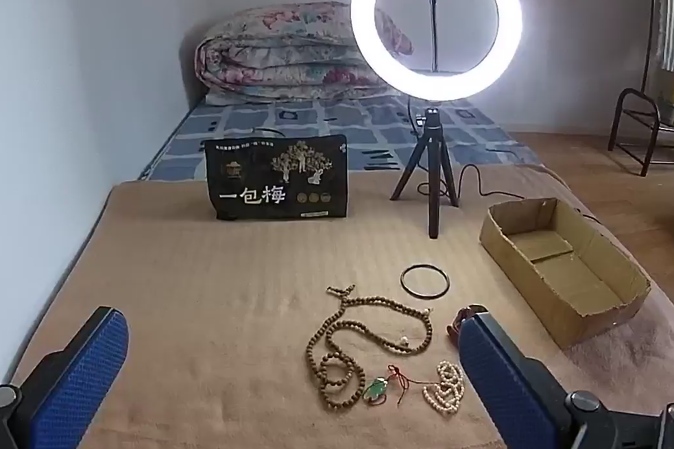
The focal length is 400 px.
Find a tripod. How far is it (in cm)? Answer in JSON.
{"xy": [435, 50], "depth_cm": 54.8}
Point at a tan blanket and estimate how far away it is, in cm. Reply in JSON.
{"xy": [184, 309], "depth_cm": 50.9}
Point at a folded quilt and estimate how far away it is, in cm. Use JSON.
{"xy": [288, 50], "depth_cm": 128.3}
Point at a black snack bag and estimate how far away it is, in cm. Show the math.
Position in the image: (276, 178)
Opposite edges: (206, 179), (347, 176)
Size in pixels = √((347 − 206)² + (179 − 176)²) = 141 px
Actual size ≈ 23.7 cm
Distance = focal length × actual size ÷ size in pixels = 400 × 23.7 ÷ 141 = 67.2 cm
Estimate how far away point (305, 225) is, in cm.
67.5
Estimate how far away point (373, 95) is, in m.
1.377
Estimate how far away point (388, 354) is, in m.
0.429
